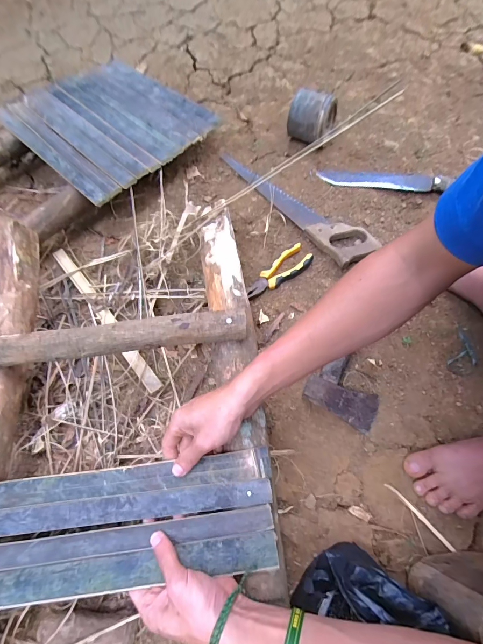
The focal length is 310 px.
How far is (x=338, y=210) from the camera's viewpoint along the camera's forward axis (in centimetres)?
68.8

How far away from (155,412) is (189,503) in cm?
18.2

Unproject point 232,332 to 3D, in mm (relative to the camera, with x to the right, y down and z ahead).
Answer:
(-12, 16, 426)

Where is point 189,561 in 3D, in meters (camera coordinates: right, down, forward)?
(-0.059, 0.270, 0.335)

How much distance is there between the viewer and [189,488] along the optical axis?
37.0 centimetres

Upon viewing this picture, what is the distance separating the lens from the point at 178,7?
115.4 cm

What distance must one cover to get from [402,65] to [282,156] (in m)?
0.450

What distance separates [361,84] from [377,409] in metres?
0.848

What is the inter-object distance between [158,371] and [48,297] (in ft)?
0.959

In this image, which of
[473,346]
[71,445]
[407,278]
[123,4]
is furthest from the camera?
[123,4]

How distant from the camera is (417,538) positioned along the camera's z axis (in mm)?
435

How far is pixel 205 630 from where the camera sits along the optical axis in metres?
0.276

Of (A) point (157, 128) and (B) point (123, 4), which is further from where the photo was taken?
(B) point (123, 4)

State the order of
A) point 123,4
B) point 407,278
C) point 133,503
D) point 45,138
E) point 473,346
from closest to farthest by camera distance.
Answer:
point 407,278 → point 133,503 → point 473,346 → point 45,138 → point 123,4

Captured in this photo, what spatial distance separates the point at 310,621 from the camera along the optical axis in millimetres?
285

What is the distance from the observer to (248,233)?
66.9 cm

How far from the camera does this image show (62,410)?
515mm

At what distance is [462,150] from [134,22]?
1.090 m

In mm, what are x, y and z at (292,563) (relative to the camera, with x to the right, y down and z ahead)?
(73, 346, 427)

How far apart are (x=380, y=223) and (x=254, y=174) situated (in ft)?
0.987

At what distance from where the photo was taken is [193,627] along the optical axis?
279 millimetres

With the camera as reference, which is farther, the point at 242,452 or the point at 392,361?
the point at 392,361

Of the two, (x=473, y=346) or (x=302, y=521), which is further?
(x=473, y=346)
